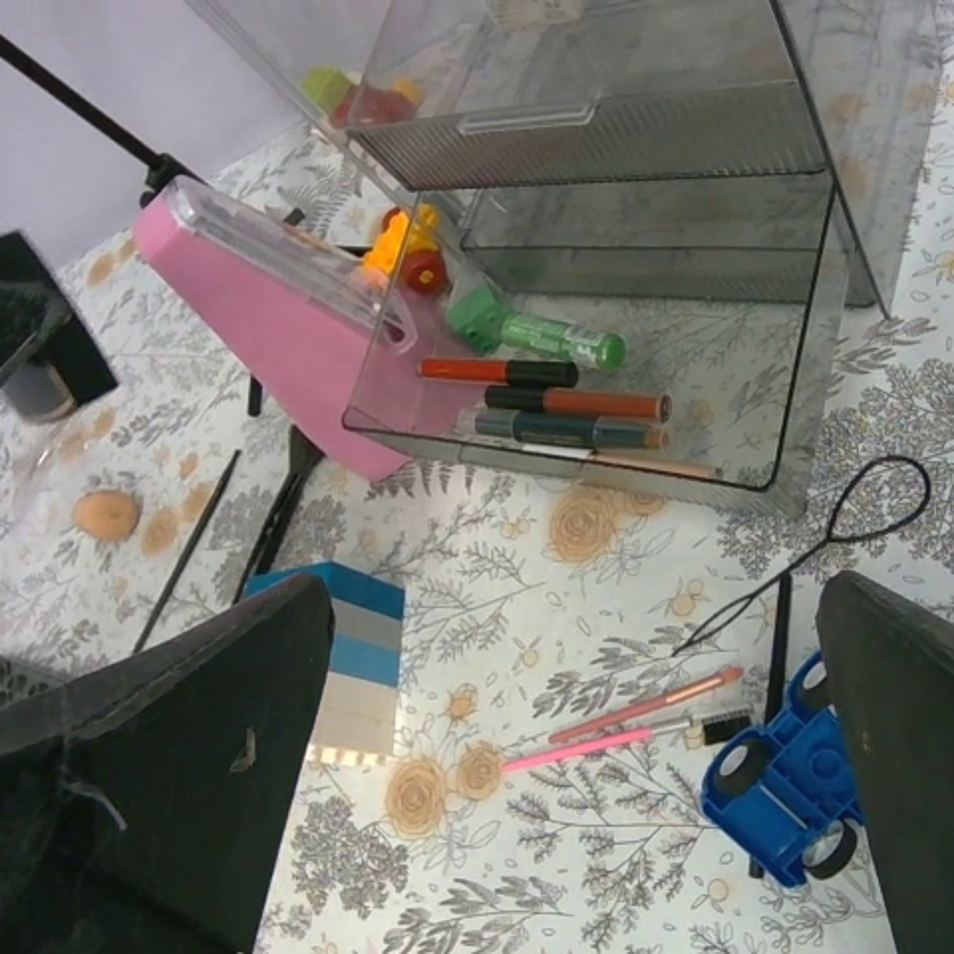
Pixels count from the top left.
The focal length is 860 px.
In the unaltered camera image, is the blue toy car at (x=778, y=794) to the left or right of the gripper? right
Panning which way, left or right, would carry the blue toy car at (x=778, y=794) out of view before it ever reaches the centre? left
